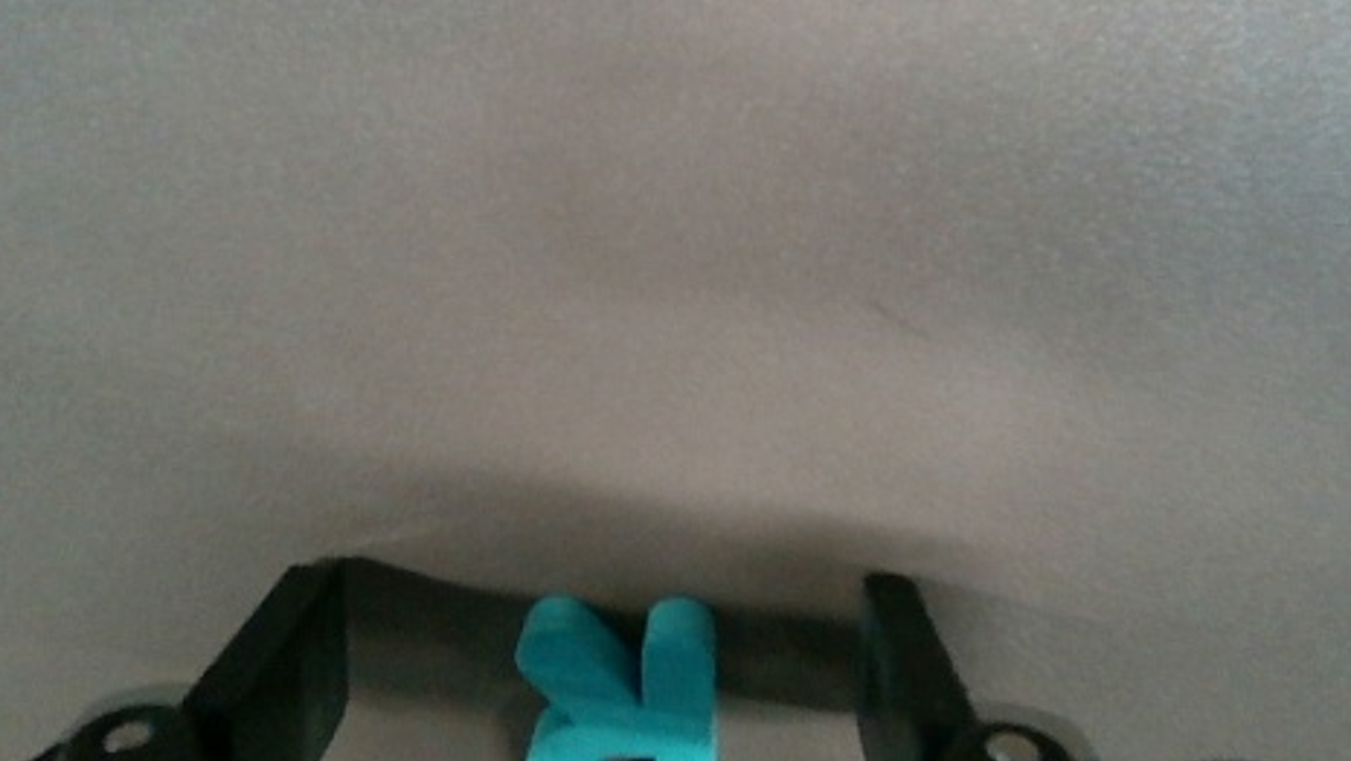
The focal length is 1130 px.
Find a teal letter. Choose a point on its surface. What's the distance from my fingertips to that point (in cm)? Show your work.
Where the fingertips would meet: at (597, 649), depth ≈ 16.4 cm
Teal letter: at (623, 747), depth ≈ 14.7 cm
Forward = object depth - fingertip depth = 14.7 - 16.4 = -1.7 cm
Right of the fingertips ≈ 0.4 cm
Down from the fingertips ≈ 0.6 cm
Total distance = sqrt(forward^2 + right^2 + down^2) = sqrt((-1.7)^2 + 0.4^2 + 0.6^2) = 1.8 cm
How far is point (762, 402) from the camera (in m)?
0.143
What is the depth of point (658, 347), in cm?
14.2
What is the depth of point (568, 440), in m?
0.145
